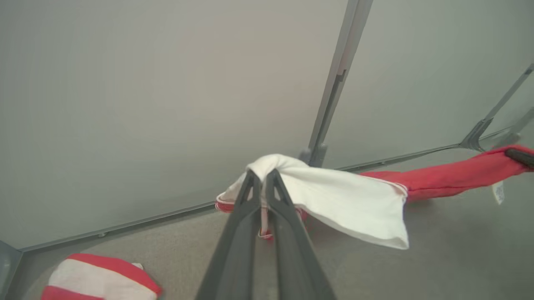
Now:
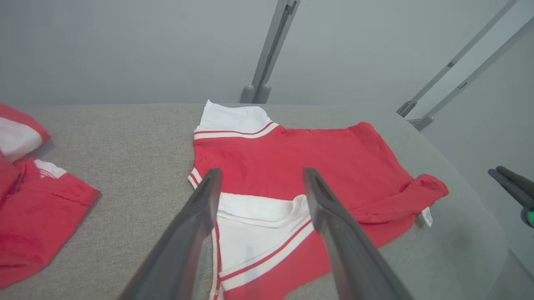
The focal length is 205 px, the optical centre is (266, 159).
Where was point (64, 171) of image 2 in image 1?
out of view
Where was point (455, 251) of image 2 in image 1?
out of view
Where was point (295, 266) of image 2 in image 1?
out of view
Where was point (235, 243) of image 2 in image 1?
out of view
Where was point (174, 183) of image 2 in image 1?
out of view
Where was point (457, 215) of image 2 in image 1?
out of view
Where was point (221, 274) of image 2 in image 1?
out of view
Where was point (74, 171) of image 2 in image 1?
out of view
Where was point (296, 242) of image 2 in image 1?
out of view
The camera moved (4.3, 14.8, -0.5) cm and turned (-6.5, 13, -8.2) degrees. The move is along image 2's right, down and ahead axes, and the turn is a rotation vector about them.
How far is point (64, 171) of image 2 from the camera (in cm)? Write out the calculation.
Match in image 1: out of view, so can't triangulate
Depth by eye ≈ 21.7 cm
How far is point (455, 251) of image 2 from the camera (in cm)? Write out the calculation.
Match in image 1: out of view, so can't triangulate
Depth by eye ≈ 35.0 cm
